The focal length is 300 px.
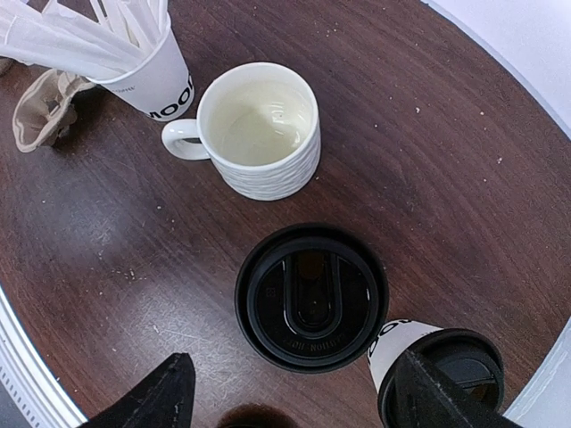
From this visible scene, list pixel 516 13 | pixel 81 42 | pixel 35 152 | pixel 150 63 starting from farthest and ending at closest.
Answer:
pixel 35 152 > pixel 516 13 > pixel 150 63 > pixel 81 42

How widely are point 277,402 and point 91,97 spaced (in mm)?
421

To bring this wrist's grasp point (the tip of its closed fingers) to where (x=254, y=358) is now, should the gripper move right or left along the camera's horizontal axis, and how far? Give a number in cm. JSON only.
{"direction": "left", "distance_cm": 3.5}

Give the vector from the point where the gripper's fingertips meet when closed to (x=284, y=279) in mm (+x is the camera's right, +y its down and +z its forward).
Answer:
(-5, -19, 64)

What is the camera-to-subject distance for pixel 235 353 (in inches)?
10.49

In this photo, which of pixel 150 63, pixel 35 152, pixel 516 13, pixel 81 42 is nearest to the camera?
pixel 81 42

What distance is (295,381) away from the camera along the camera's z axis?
0.854 feet

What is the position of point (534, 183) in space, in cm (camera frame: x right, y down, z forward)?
(29.0, -3.4, 27.7)

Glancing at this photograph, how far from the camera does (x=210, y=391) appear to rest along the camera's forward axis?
0.857 ft

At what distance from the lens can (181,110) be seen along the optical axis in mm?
296

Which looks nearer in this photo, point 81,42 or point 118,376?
point 81,42

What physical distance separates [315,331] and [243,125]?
21.2 centimetres

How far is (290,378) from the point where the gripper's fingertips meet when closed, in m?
0.199

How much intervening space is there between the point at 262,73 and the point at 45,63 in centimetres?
16.0

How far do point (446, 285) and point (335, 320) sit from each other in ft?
0.573

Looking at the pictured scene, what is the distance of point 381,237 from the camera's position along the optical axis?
0.909ft

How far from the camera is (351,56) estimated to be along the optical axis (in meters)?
0.307

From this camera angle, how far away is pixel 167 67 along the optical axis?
0.225m

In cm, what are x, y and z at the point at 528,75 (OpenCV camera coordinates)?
(33.6, -19.3, 30.4)

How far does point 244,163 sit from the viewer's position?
0.943 feet

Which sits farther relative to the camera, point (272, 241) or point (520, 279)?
point (520, 279)

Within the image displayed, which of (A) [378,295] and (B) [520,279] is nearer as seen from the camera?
(A) [378,295]

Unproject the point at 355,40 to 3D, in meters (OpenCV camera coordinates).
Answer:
(0.076, -0.200, 0.310)

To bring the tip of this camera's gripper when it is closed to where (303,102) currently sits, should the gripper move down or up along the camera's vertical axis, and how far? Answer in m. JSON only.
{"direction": "up", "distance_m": 0.140}

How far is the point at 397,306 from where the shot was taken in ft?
0.876

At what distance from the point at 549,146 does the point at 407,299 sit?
276 mm

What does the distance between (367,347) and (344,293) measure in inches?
1.41
